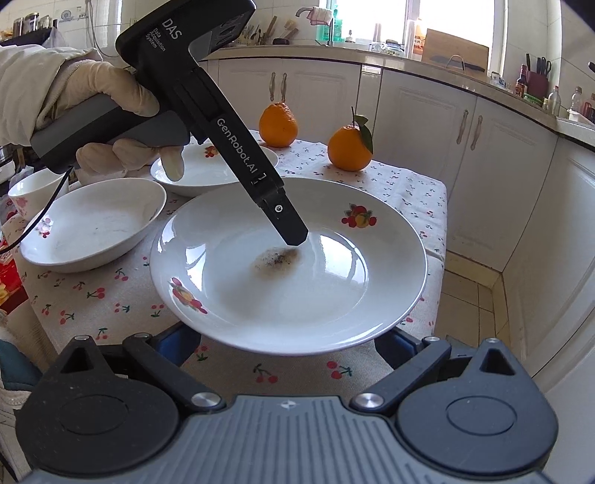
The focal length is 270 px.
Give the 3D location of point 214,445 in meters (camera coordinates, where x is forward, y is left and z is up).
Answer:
(0.042, 0.014, -0.035)

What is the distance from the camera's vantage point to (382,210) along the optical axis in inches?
7.81

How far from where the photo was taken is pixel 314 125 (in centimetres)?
113.9

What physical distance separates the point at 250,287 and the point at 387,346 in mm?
88

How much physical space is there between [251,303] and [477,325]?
3.582 feet

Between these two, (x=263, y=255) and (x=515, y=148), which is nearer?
(x=263, y=255)

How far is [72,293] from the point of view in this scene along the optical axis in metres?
0.190

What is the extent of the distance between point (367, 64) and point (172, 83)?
1.070 metres

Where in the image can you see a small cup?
(34,190)

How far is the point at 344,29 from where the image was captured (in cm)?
122.6

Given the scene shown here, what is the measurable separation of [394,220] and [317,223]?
63 millimetres

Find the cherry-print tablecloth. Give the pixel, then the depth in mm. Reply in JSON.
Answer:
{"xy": [112, 305], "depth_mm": 190}

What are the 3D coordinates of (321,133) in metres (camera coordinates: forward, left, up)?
(1.144, -0.148, 0.543)

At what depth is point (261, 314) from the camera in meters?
0.151

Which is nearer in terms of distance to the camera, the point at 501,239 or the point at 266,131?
the point at 266,131

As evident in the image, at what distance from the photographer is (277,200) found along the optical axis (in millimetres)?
159

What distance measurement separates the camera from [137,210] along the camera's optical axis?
11.47 inches

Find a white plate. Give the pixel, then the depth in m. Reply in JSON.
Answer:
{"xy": [335, 290], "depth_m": 0.164}

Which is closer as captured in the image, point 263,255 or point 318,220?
point 263,255

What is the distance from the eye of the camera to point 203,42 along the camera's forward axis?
12.5 centimetres
